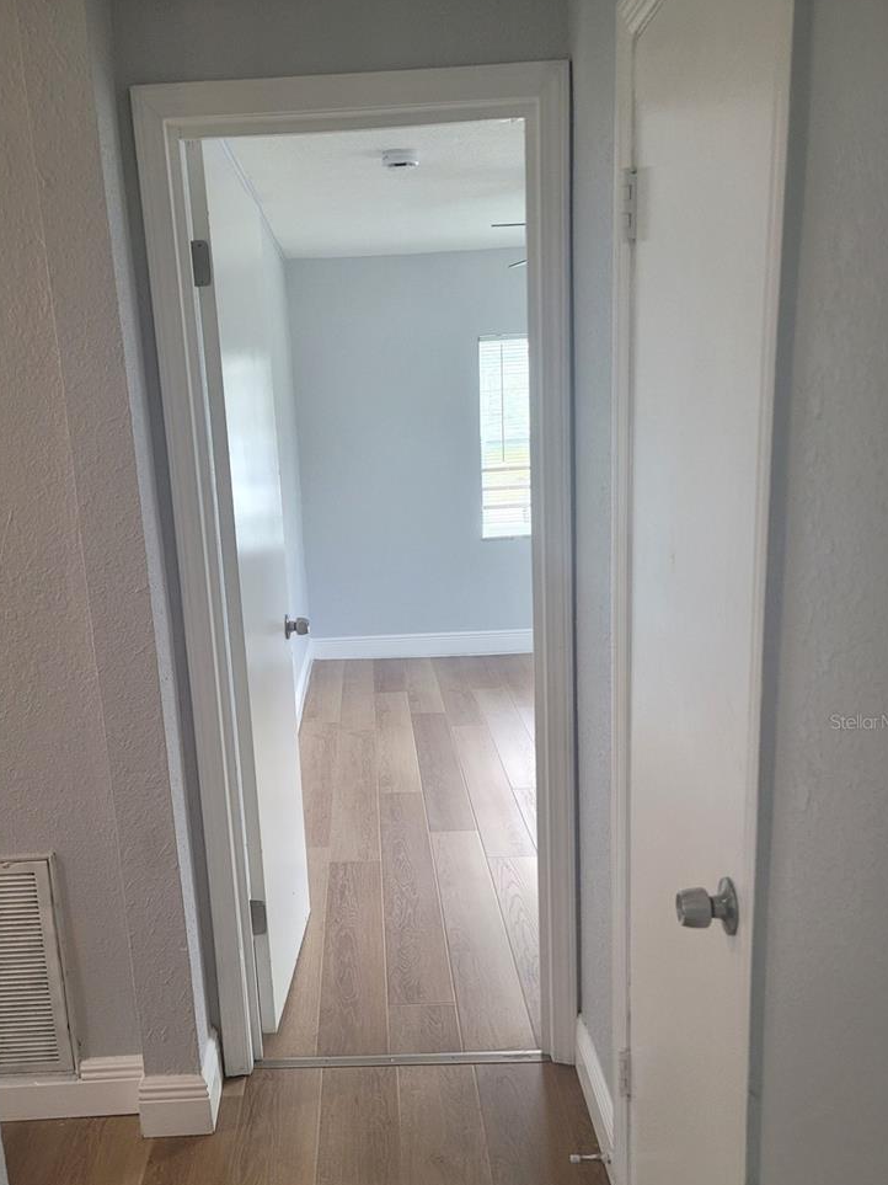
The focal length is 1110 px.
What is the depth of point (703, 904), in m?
1.32
